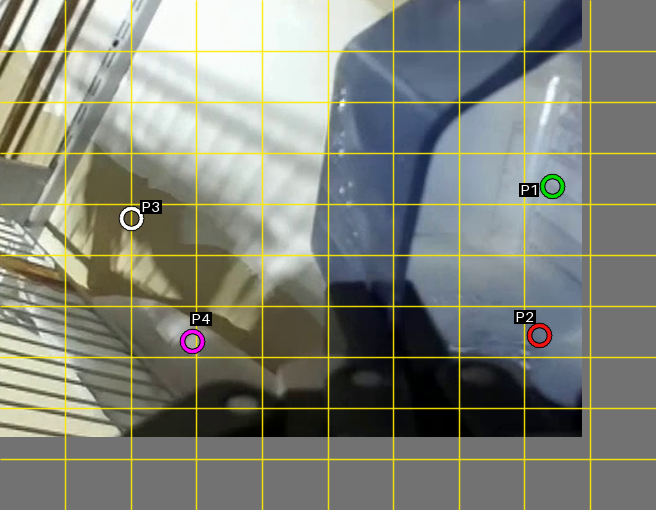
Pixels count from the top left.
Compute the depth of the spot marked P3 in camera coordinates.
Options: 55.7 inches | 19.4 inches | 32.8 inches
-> 32.8 inches
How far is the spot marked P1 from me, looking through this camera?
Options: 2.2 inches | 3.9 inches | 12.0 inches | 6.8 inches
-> 6.8 inches
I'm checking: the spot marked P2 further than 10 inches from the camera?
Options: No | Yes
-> No
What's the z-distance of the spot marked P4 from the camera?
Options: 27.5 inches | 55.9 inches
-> 27.5 inches
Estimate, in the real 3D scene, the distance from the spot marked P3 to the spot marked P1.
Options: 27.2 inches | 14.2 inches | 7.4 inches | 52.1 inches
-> 27.2 inches
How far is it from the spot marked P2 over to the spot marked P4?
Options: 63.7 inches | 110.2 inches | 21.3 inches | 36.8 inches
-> 21.3 inches
